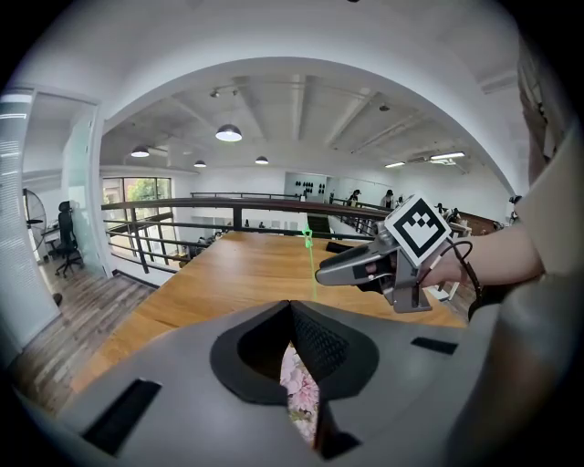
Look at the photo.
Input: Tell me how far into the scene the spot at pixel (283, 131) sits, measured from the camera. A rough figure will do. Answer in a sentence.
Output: From the lens, the spot at pixel (283, 131) is about 16 feet away.
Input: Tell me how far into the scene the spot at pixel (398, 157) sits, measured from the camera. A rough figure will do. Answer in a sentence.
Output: From the lens, the spot at pixel (398, 157) is about 16 feet away.
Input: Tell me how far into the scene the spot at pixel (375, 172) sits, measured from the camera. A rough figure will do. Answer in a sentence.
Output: From the lens, the spot at pixel (375, 172) is about 20 feet away.
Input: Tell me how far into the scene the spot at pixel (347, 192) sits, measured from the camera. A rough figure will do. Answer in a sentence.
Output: From the lens, the spot at pixel (347, 192) is about 22 feet away.
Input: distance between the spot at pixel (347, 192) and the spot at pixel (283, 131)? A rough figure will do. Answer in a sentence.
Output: The spot at pixel (347, 192) and the spot at pixel (283, 131) sit about 14 feet from each other.
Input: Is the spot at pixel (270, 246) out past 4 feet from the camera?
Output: no
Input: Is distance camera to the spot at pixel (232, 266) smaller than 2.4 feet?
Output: yes
